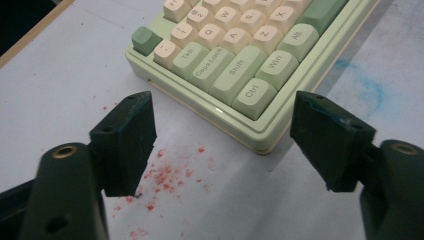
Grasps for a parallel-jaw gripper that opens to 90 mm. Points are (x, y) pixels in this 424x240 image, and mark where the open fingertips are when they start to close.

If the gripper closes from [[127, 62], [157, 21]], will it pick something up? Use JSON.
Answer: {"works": true}

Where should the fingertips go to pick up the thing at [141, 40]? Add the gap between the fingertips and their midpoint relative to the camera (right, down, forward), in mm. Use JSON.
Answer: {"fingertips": [[129, 61], [159, 23]], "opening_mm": 41, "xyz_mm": [-53, -62, 172]}

